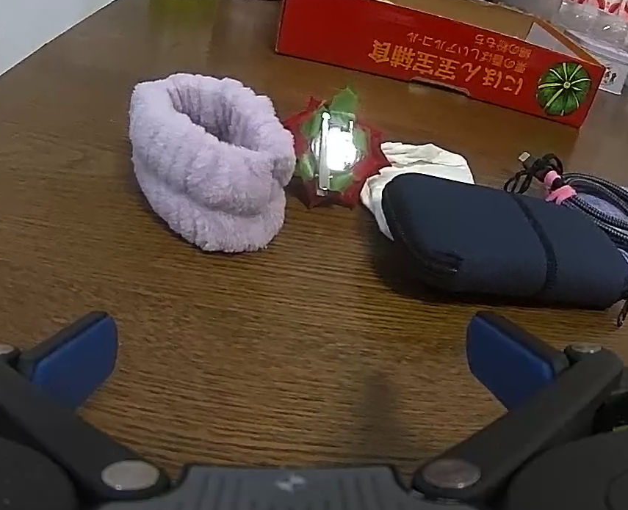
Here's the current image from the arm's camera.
From the camera's point of view, how much farther is the spot at pixel (587, 158) than the spot at pixel (279, 379)?
Options: 75 centimeters | 44 centimeters | 26 centimeters
26 centimeters

From the camera's point of view, how much farther is the spot at pixel (195, 1) than the spot at pixel (63, 260)?
Options: 40 centimeters | 64 centimeters
40 centimeters

From the camera's point of view, how much farther is the spot at pixel (408, 76) than the spot at pixel (134, 97)?
Options: 12 centimeters | 25 centimeters
25 centimeters

What is the depth value of the spot at pixel (524, 103)?
Options: 28 centimeters | 51 centimeters | 92 centimeters | 15 centimeters
51 centimeters

The spot at pixel (587, 158) from the spot at pixel (134, 97), distance?
Options: 175 centimeters | 19 centimeters | 84 centimeters | 40 centimeters
40 centimeters

How far is the spot at pixel (195, 1) from the spot at pixel (524, 103)?
Options: 25 centimeters | 41 centimeters
41 centimeters

Calculate the distance from the spot at pixel (63, 260) to the spot at pixel (408, 76).
Options: 75 centimeters | 19 centimeters | 38 centimeters | 148 centimeters
38 centimeters

